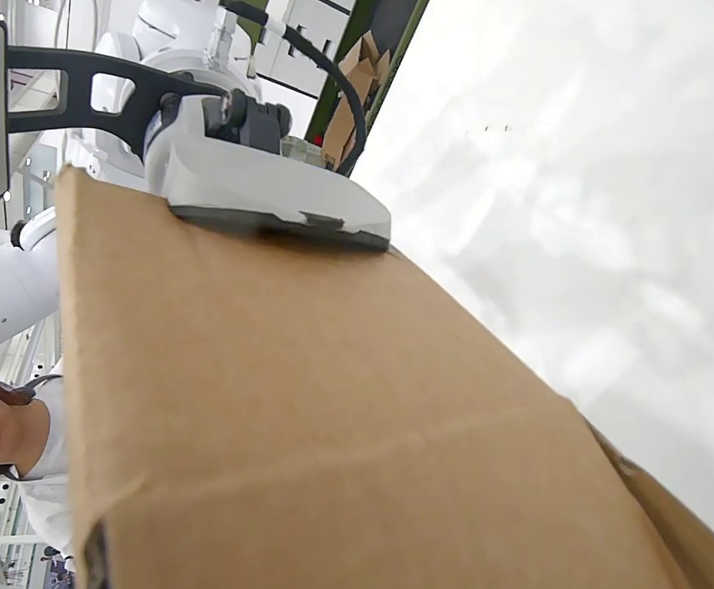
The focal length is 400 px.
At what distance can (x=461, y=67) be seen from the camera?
1.292ft

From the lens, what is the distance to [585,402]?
0.851 ft

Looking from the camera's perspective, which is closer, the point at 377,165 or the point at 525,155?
the point at 525,155

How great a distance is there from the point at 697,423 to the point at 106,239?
0.894ft

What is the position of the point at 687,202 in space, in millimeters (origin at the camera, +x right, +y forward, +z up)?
(183, 218, 51)

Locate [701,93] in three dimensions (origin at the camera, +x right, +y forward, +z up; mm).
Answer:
(192, 214, 111)

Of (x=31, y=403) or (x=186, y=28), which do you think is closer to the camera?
(x=186, y=28)

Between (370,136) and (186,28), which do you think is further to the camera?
(370,136)

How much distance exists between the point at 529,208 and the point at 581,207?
4.3 cm

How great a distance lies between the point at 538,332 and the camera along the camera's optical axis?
0.29m

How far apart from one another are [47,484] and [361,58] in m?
1.09

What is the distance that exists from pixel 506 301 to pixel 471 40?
0.858 feet

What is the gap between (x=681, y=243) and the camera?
22.0 cm

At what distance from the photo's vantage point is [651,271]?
23.2cm

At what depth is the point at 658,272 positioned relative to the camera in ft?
0.75

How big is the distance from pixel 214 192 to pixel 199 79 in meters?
0.14

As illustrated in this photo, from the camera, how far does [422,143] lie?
0.44 meters

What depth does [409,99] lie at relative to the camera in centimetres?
47.0

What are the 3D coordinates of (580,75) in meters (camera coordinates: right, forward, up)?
(0.159, 0.282, 0.156)

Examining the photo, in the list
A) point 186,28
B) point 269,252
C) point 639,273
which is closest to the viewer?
point 269,252

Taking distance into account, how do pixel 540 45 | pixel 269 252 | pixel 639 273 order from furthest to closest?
pixel 540 45, pixel 639 273, pixel 269 252

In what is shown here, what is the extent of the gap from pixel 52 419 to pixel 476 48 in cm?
84.3

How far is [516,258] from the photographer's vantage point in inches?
12.54
